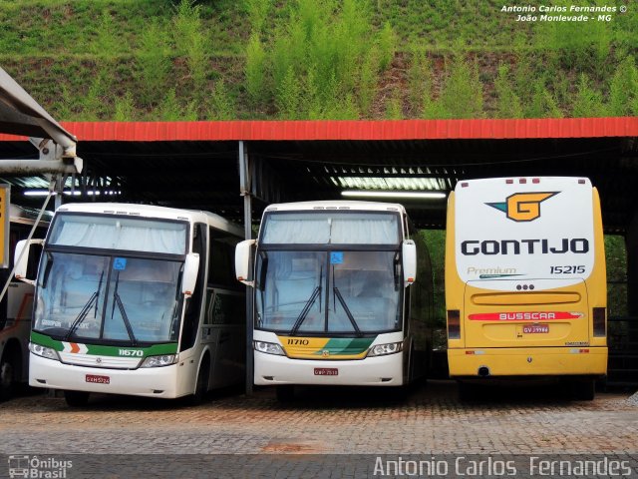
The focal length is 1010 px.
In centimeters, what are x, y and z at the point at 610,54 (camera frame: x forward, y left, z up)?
(6794, -1959, 1242)

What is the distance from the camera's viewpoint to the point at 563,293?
14805 mm

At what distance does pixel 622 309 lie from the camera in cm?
3675

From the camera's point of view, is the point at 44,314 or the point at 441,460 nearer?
the point at 441,460

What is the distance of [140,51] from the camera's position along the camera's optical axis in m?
75.3

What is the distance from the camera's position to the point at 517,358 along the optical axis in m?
14.8

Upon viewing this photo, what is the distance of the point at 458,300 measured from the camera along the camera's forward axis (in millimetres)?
15016

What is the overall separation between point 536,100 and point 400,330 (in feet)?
156

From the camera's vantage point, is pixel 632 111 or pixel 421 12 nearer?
pixel 632 111

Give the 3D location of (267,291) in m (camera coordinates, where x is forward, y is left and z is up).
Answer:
(15.95, 0.81, -0.83)

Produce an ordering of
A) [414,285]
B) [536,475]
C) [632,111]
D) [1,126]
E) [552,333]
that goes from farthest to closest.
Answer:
[632,111] > [414,285] > [552,333] > [536,475] > [1,126]

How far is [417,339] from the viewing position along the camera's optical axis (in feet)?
61.1

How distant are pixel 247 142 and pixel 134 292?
185 inches

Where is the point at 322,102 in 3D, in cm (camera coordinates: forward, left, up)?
(6266, -22, 849)

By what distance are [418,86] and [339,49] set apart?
22.2ft

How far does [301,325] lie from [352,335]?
80 centimetres

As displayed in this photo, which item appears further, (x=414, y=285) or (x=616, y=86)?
(x=616, y=86)

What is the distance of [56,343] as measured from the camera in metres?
15.1

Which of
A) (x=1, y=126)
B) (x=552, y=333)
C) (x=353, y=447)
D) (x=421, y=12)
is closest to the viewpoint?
(x=1, y=126)

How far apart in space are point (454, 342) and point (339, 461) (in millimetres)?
6041

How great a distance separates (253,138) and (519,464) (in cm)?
1077

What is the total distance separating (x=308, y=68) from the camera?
2601 inches

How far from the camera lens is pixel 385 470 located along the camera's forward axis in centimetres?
866
